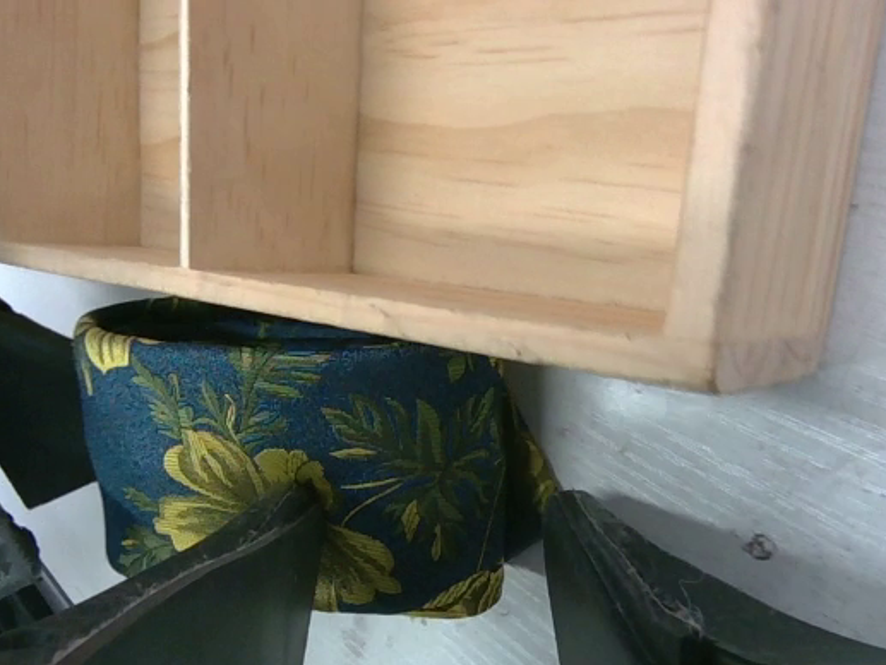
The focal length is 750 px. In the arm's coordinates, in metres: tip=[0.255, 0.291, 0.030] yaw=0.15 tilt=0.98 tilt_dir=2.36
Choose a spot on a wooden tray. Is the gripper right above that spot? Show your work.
Wooden tray: pixel (530, 180)
Where the gripper would land: (431, 501)
Gap right in the picture ~ 0.008 m
Gap up in the picture ~ 0.065 m
Picture right, in the arm's axes = (cos(yaw), sin(yaw)) = (cos(0.15), sin(0.15)) = (0.989, 0.149)
Picture up, in the arm's axes = (-sin(yaw), cos(yaw)) = (-0.149, 0.989)
Move = gap right * picture right + gap up * picture up = 0.008 * (0.989, 0.149) + 0.065 * (-0.149, 0.989) = (-0.002, 0.065) m
Target = tip + move = (0.255, 0.291) + (-0.002, 0.065) = (0.253, 0.356) m
Distance to move = sqrt((-0.002)**2 + 0.065**2) = 0.065 m
Lined up (within 0.02 m)? 0.065 >= 0.02, so no
